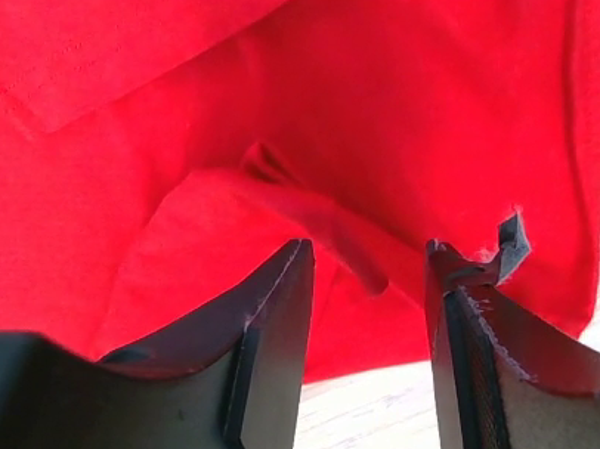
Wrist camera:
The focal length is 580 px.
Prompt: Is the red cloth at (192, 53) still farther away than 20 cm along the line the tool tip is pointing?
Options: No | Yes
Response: No

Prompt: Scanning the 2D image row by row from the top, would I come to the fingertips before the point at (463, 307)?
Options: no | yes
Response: yes

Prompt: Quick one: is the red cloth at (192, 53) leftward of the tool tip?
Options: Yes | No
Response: Yes

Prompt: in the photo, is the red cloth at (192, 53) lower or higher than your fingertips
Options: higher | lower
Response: higher

